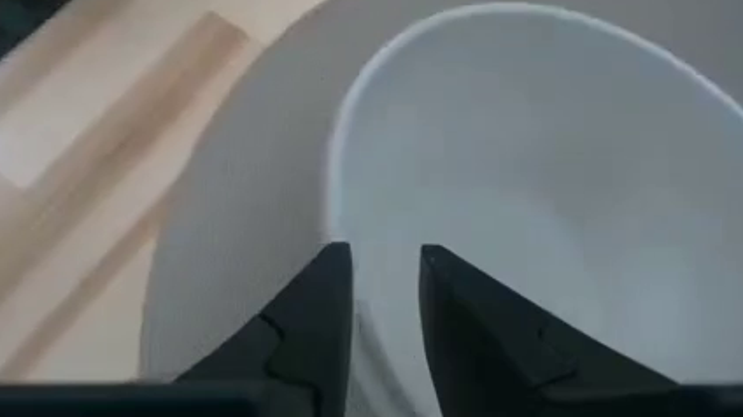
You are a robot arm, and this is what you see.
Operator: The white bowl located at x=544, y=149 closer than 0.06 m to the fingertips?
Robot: no
